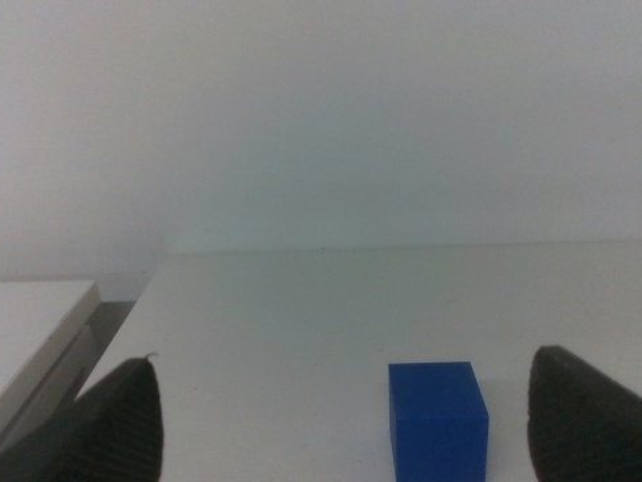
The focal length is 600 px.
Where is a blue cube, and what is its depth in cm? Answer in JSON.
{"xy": [439, 414], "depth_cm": 31.8}
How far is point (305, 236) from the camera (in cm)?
64.4
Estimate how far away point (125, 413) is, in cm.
10.1
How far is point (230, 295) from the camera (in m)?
0.568
